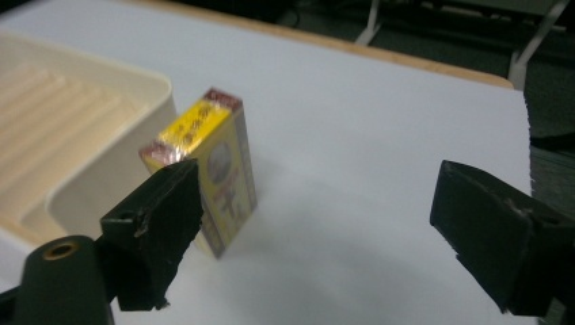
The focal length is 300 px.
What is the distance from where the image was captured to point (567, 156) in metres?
1.101

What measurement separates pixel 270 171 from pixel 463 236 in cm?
21.7

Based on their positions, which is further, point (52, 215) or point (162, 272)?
point (52, 215)

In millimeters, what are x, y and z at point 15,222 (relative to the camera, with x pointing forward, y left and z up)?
(209, 194, -43)

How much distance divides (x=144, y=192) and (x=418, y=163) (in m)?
0.275

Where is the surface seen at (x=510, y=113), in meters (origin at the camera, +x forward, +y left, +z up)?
(0.336, -0.257, 0.056)

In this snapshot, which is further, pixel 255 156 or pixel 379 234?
pixel 255 156

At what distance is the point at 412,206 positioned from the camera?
0.861 feet

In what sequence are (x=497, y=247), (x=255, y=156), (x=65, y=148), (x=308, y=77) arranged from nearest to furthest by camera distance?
1. (x=497, y=247)
2. (x=65, y=148)
3. (x=255, y=156)
4. (x=308, y=77)

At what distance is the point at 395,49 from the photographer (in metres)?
1.587

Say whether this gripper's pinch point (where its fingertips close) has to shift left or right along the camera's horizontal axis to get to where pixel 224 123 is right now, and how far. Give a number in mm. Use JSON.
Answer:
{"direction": "left", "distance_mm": 43}

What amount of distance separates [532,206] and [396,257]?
0.182m

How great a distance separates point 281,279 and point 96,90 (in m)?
0.242

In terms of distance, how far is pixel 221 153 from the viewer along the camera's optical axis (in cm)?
17.1

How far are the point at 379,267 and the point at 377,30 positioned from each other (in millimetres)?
1774

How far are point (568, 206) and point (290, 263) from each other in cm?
119.4

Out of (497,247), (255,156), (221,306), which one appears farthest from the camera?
(255,156)

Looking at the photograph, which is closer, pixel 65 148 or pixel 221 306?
pixel 221 306

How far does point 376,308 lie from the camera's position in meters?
0.211

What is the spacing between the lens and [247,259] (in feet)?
0.772

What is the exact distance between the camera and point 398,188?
0.900 ft

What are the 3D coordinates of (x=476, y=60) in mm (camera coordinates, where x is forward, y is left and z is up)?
(1516, -983, 529)

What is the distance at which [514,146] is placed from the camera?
0.304 meters

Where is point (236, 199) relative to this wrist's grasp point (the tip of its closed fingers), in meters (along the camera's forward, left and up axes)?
(0.106, 0.046, -0.021)

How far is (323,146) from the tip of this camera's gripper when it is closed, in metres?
0.200

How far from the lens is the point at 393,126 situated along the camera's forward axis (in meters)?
0.326

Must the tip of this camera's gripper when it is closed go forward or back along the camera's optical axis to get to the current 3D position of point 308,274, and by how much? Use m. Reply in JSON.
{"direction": "forward", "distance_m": 0.115}
